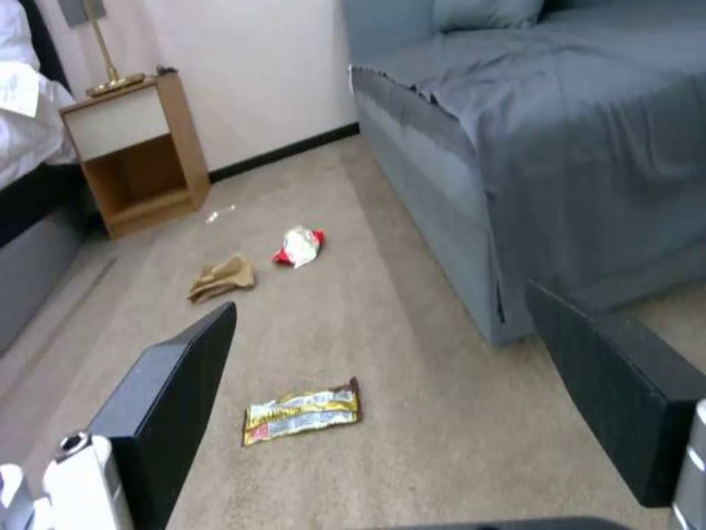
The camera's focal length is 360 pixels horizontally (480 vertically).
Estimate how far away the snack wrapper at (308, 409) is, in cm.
59.9
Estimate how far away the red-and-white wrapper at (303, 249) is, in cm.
99.0
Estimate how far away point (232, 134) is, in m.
1.85
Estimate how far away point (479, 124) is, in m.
0.46
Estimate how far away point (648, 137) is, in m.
0.47
